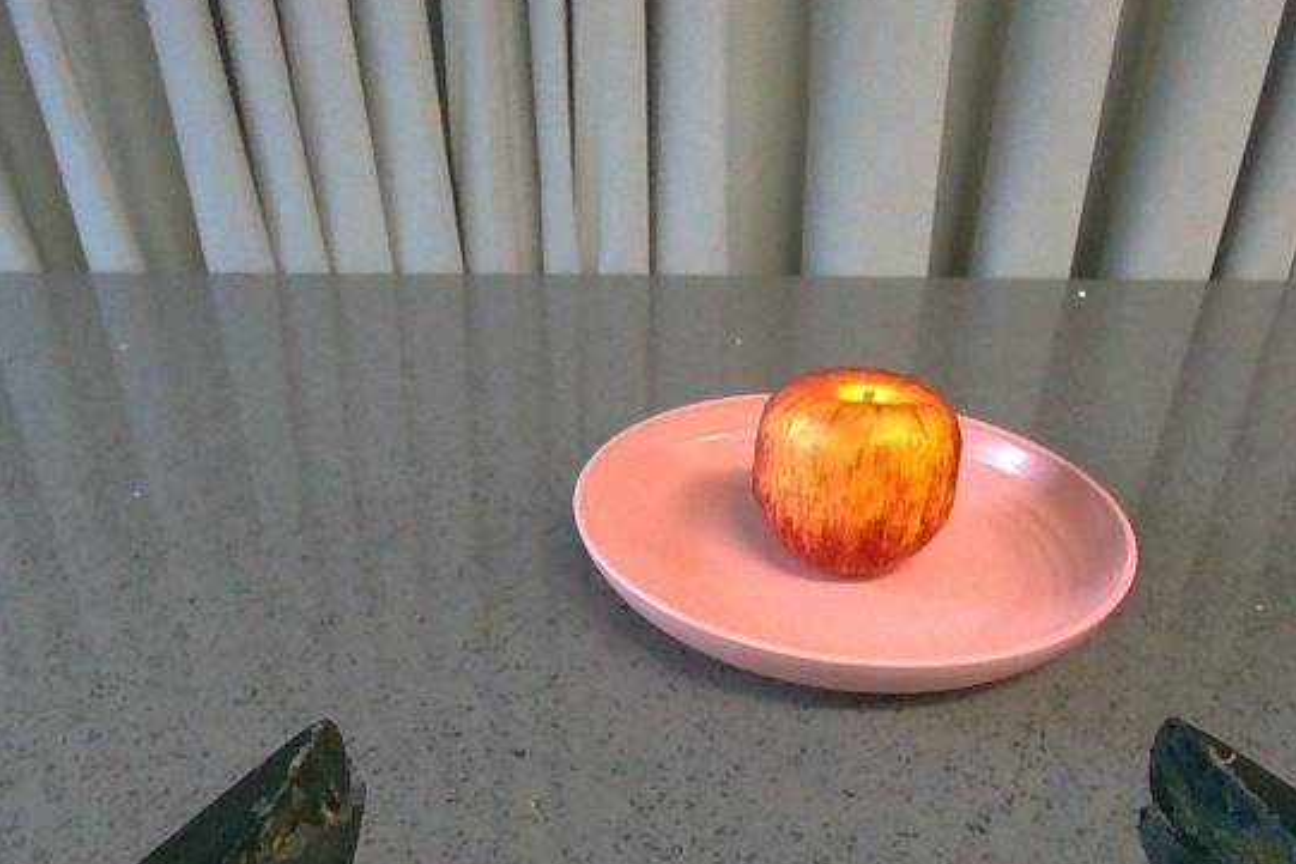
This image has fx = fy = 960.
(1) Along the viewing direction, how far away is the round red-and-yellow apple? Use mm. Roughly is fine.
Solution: About 293mm.
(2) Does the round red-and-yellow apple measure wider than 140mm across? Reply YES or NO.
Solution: NO.
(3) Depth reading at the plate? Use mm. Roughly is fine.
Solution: About 331mm.
